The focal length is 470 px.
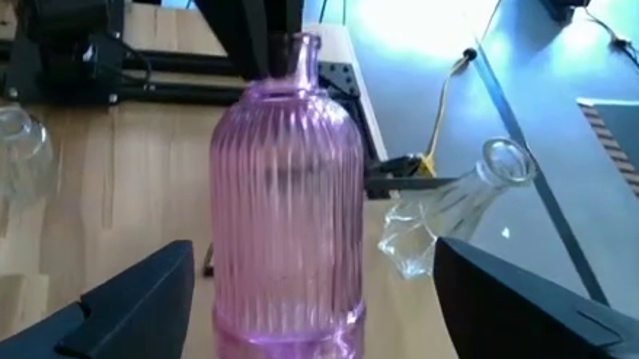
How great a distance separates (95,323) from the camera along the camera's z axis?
2.46 inches

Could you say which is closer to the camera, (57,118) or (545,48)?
(57,118)

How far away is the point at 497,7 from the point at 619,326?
2.93 m

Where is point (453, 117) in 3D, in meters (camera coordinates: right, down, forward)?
(0.563, -0.267, 2.072)

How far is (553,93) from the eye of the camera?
94.12 inches

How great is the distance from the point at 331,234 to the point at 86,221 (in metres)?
0.39

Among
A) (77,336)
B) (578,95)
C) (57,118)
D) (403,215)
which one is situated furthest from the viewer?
(578,95)

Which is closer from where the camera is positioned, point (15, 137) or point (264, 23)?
point (264, 23)

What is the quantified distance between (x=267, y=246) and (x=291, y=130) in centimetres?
4.1

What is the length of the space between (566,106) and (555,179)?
50.9 centimetres

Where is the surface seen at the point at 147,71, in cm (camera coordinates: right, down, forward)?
(-21.7, -13.6, 57.4)

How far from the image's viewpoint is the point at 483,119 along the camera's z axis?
6.978ft

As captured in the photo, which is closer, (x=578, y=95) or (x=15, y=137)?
(x=15, y=137)

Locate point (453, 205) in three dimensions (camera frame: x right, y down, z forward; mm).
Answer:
(92, 18, 339)

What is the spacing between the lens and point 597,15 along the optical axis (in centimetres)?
297.2

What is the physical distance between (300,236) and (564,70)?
2736 millimetres

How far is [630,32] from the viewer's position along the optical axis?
2967 mm

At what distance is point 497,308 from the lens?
0.08 m

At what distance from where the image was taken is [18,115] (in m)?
0.40

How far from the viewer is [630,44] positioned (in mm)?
2885

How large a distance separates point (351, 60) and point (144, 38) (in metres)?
0.30

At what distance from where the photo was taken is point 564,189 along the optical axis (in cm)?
204.2

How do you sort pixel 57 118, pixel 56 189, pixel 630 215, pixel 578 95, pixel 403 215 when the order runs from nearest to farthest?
1. pixel 403 215
2. pixel 56 189
3. pixel 57 118
4. pixel 630 215
5. pixel 578 95
